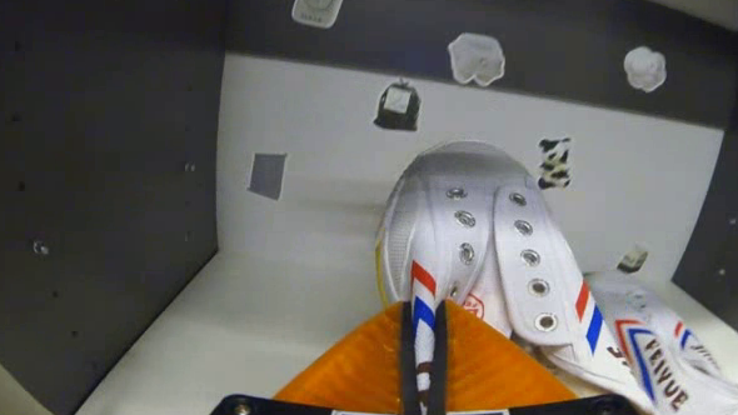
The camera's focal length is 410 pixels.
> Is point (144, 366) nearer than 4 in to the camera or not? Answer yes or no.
No.
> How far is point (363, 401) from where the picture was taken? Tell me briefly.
The camera is separated from point (363, 401) by 88 mm.
